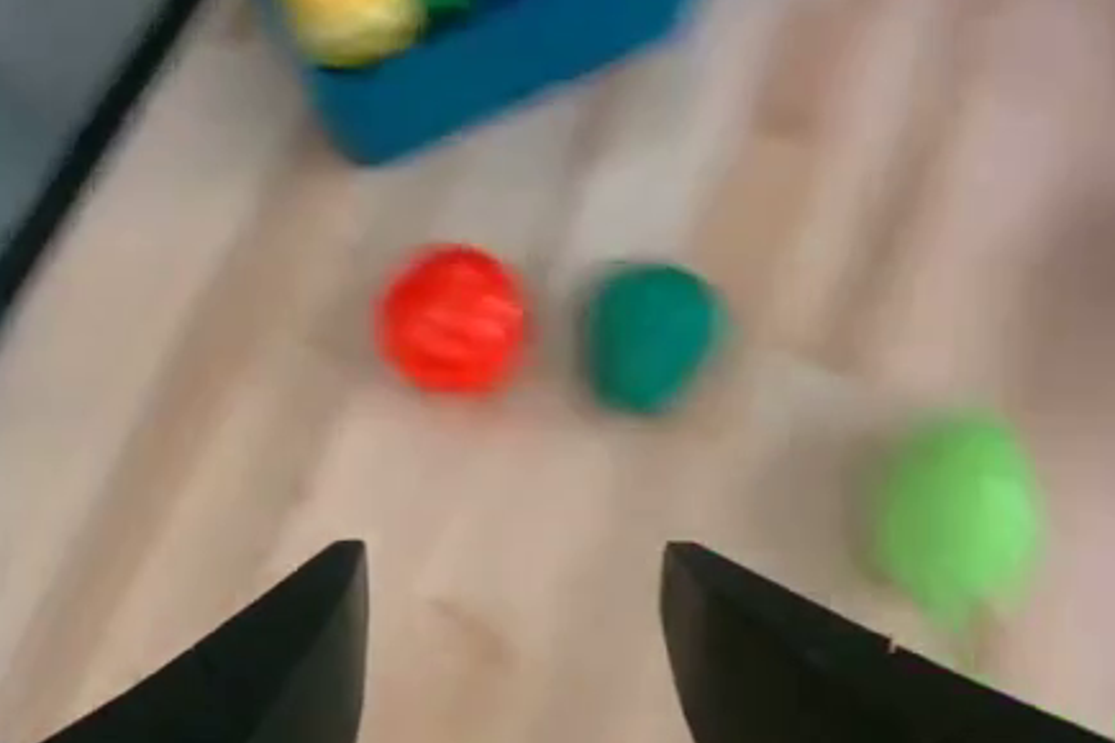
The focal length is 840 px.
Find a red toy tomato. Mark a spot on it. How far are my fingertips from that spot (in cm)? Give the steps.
Where the fingertips would meet: at (538, 575), depth ≈ 10.9 cm
Red toy tomato: at (452, 306), depth ≈ 28.5 cm
Ahead = object depth − fingertip depth = 28.5 − 10.9 = 17.6 cm
Right of the fingertips ≈ -1.2 cm
Down from the fingertips ≈ -6.2 cm
Straight-line distance = √(ahead² + right² + down²) = √(17.6² + (-1.2)² + (-6.2)²) = 18.7 cm
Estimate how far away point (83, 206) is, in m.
0.342
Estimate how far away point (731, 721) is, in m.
0.087
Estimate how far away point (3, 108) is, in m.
0.355
